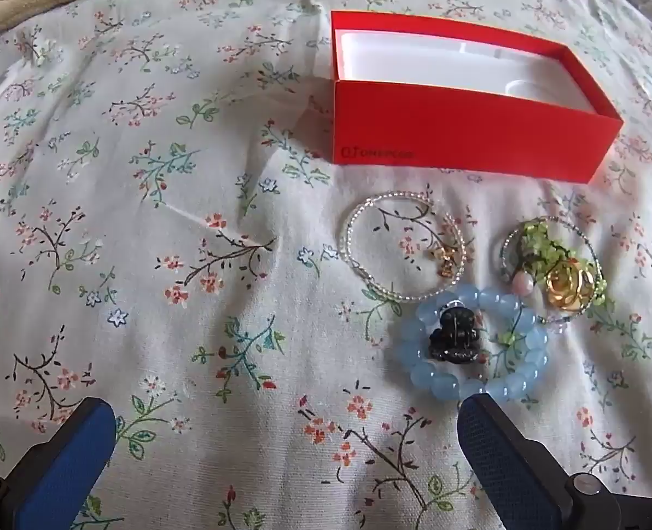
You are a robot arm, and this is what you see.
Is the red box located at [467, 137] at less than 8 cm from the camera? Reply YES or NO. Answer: NO.
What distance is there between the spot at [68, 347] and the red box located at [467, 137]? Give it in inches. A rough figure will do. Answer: About 9 in apart.
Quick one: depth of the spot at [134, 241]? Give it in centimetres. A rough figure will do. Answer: Its depth is about 20 cm.
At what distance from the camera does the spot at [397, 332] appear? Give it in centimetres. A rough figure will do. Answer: 18 cm.
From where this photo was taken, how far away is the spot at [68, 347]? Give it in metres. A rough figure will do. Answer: Depth: 0.17 m.
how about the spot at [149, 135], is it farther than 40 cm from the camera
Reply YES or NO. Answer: NO.
